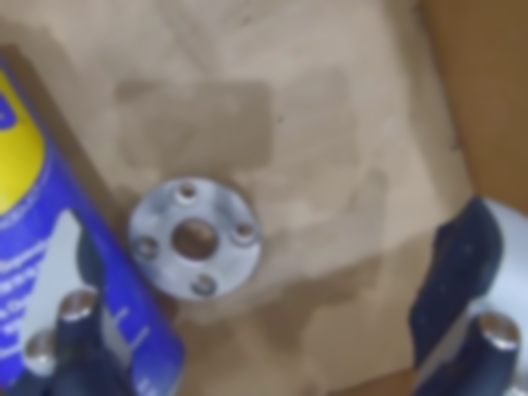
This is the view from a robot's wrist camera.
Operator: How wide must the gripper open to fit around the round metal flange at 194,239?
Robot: roughly 2.2 inches
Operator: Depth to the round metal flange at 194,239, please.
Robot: roughly 6.0 inches
